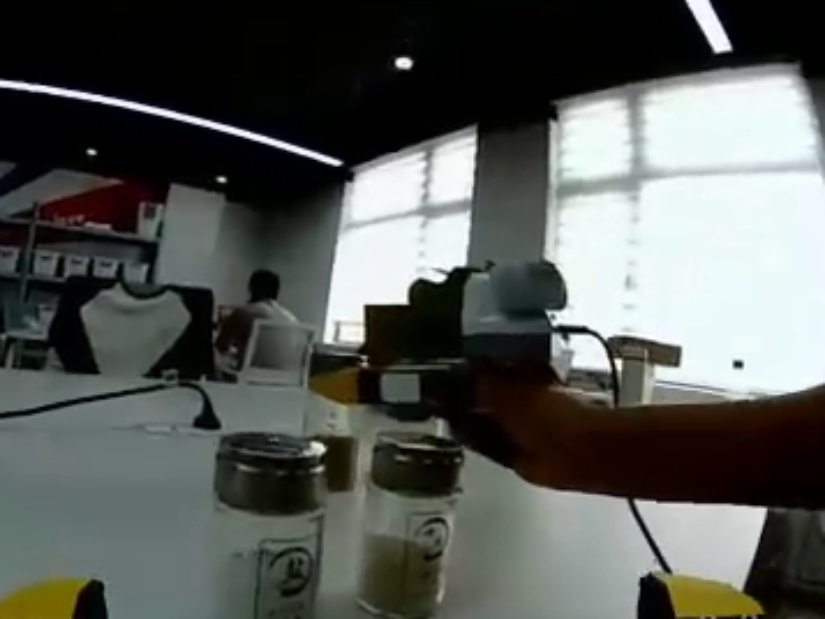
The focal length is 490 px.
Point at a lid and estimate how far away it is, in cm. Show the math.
Location: (410, 460)
Edge pixels: (372, 458), (462, 468)
Apparent size = √((462 − 372)² + (468 − 458)²) = 91 px
Real size ≈ 4.2 cm
Depth = focal length × real size / apparent size = 490 × 4.2 / 91 = 22.6 cm
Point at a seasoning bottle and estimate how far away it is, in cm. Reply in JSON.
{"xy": [271, 476], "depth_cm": 16.8}
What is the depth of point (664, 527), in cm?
38.7
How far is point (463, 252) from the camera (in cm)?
335.9
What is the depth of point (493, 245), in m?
3.069
